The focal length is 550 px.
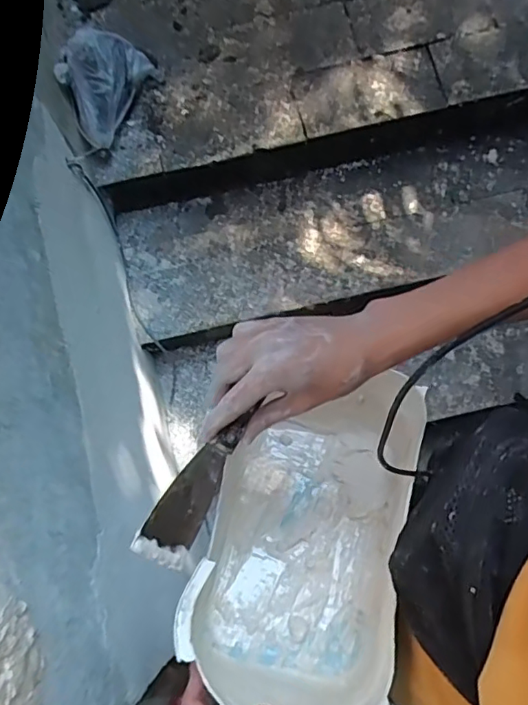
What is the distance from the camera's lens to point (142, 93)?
1168 millimetres

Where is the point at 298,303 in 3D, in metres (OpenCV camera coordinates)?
(0.074, -0.105, 1.176)

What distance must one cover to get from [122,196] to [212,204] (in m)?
0.20

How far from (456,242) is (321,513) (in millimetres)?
784

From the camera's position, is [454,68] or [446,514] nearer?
[446,514]

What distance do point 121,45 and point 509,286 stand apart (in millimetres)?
1019

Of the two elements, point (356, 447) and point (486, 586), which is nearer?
point (486, 586)

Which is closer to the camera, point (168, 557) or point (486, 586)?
point (486, 586)

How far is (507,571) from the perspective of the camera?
1.159 feet

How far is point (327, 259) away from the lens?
1.20 meters

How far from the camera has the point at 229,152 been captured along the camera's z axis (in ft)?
3.70

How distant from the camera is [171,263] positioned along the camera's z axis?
1.21 m

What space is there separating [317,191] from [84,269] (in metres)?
0.58

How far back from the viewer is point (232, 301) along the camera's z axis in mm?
1183

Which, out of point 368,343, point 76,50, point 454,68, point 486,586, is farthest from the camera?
point 454,68

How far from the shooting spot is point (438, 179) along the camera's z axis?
1238 mm

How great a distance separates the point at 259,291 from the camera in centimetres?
118.8

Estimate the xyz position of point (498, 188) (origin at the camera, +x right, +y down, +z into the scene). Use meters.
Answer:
(0.524, -0.364, 1.226)

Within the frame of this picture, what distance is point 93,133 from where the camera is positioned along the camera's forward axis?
109.9 centimetres

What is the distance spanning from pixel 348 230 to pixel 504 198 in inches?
14.00

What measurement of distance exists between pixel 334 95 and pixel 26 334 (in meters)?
0.86

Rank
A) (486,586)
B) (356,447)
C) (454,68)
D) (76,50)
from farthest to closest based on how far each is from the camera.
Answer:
(454,68) > (76,50) > (356,447) > (486,586)

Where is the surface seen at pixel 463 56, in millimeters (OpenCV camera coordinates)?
(423, -628, 1169)
